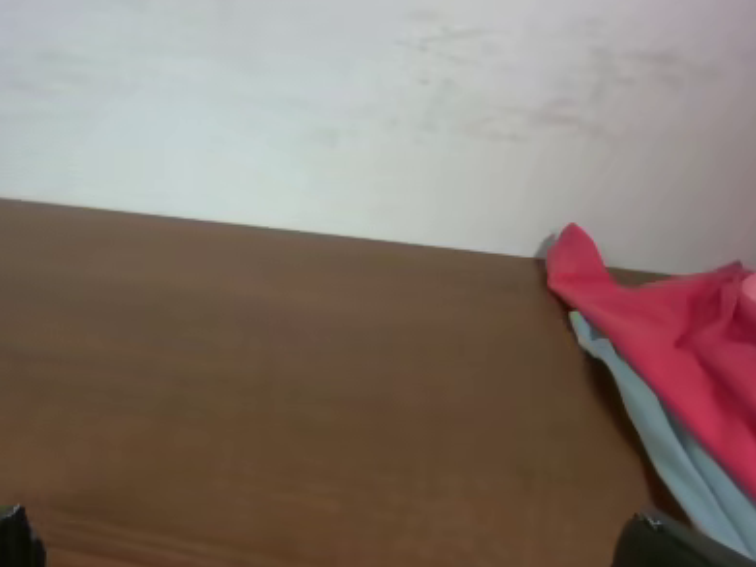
right or left: the grey-blue garment located at (724, 511) position relative to gripper in the photo?
right
Would moving the gripper ahead by 300 mm leave its fingertips short of the grey-blue garment located at (724, 511)? Return a boolean.
false
